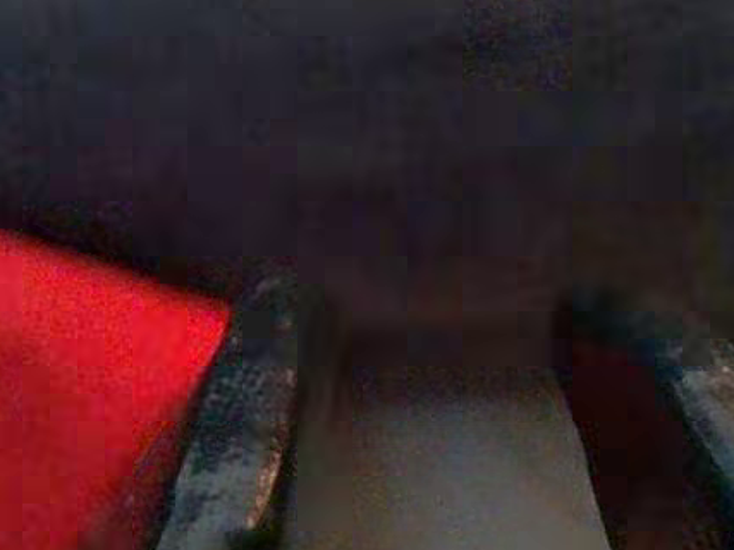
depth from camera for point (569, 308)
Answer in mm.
The depth is 94 millimetres.
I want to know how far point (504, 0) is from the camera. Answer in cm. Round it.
Estimated at 26 centimetres.
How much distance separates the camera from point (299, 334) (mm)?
Roughly 74 millimetres from the viewpoint.
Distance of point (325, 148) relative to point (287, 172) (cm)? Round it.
Best guess: 2 centimetres.
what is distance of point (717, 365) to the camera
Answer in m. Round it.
Roughly 0.07 metres.
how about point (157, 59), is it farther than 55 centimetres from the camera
No.
